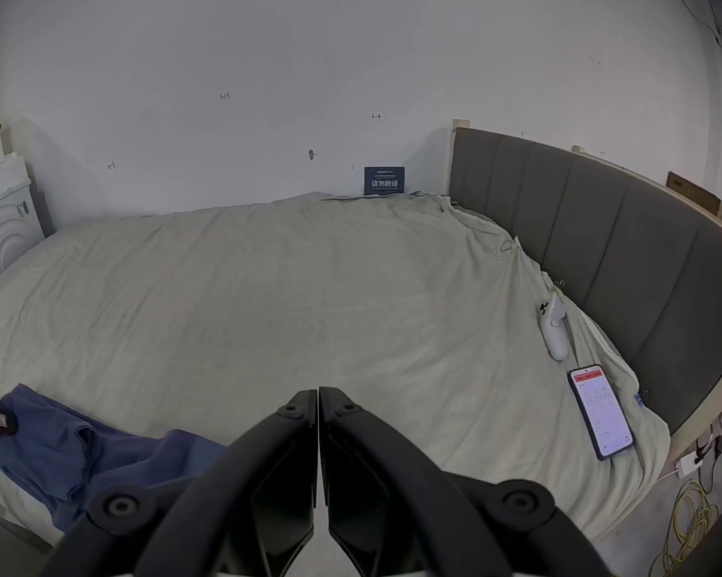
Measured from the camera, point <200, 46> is 0.683 m away.
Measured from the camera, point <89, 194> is 0.893 m away.
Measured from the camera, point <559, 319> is 0.443 m away.
